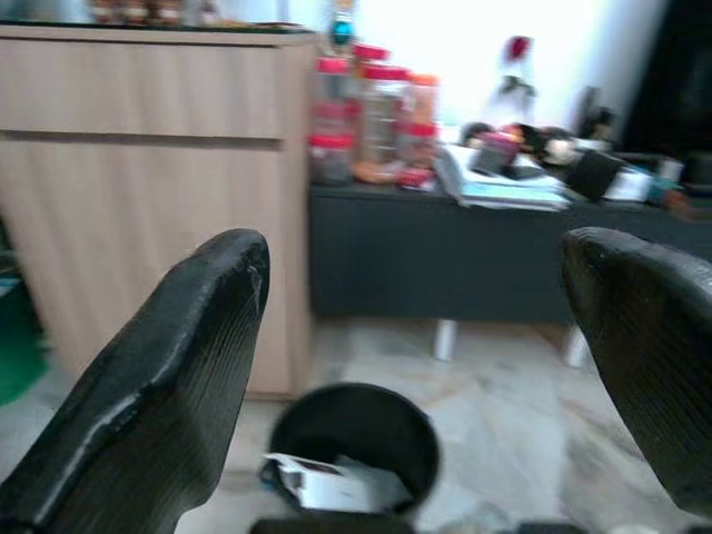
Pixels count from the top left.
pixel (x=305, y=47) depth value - 93.6 cm.
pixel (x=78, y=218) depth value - 87.4 cm.
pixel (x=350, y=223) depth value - 101.1 cm.
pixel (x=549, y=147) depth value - 121.7 cm.
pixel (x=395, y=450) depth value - 87.4 cm.
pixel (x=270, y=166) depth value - 81.2 cm.
